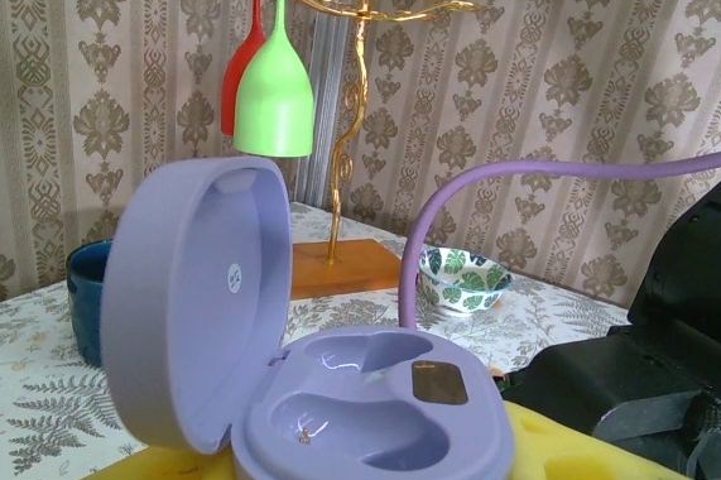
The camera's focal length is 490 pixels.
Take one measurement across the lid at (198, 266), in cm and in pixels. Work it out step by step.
True size ≈ 3.7 cm
Opposite edges: (182, 447), (209, 159)
Apparent size = √((209 - 182)² + (447 - 159)²) = 289 px
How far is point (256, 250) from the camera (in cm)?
10.0
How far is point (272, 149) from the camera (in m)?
0.48
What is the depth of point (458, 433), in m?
0.07
